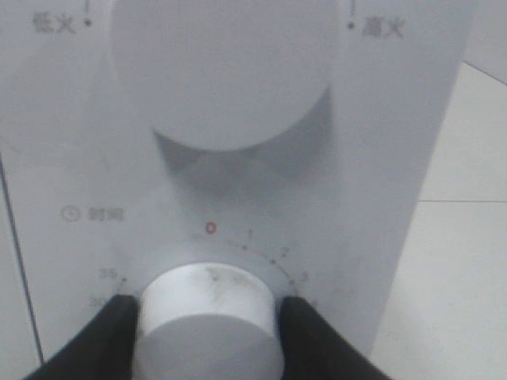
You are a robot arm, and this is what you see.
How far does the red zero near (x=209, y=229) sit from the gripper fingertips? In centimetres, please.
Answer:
Close to 2.8 cm.
